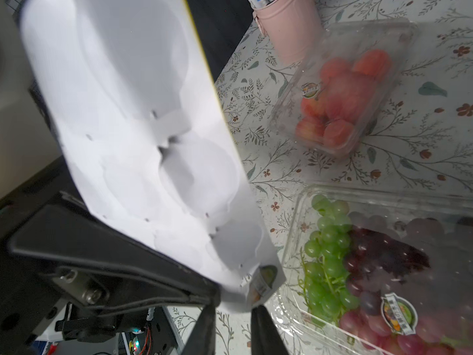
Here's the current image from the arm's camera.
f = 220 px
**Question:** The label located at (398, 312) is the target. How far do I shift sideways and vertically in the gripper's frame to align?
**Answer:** right 0.114 metres, down 0.053 metres

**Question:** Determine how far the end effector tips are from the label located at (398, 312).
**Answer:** 0.132 metres

